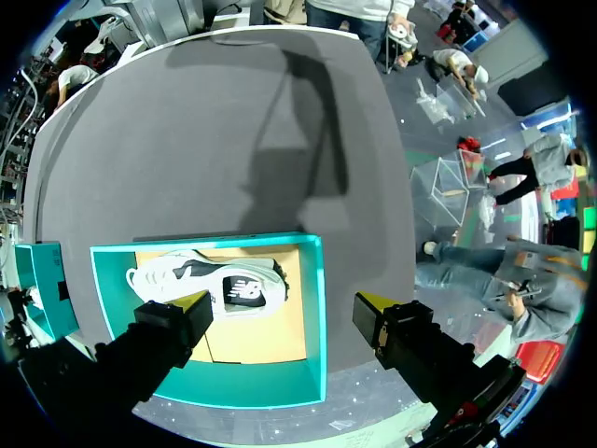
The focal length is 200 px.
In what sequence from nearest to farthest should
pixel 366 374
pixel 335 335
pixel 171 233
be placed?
pixel 171 233 < pixel 335 335 < pixel 366 374

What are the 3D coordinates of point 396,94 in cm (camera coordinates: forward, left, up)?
(129.3, -92.9, 114.1)

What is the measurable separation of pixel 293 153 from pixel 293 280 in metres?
0.249

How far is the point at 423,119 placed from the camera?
132.4cm

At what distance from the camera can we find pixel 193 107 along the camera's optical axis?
0.353 metres

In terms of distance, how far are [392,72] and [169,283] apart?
7.182 feet

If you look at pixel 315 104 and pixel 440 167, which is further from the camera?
pixel 440 167

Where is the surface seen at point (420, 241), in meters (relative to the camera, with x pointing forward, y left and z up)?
(1.299, -0.994, -0.138)

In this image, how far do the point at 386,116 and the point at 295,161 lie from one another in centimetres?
28.3

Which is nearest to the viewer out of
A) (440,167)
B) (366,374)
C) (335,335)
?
(335,335)

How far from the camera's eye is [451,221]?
130.6 cm

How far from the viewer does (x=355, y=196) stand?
39.3 cm

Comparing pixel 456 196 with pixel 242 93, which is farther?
pixel 456 196

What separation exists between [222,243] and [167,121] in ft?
1.151

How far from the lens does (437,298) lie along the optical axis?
1.331 metres

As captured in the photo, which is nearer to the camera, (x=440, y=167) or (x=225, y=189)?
(x=225, y=189)

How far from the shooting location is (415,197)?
4.247ft

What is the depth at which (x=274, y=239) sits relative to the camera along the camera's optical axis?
0.232 m

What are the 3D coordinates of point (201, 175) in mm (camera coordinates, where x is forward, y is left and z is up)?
(355, 178, 94)

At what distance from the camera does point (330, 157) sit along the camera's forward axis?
1.274ft

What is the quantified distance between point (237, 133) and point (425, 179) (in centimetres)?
153.1

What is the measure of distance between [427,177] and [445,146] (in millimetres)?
513

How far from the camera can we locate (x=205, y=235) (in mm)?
354
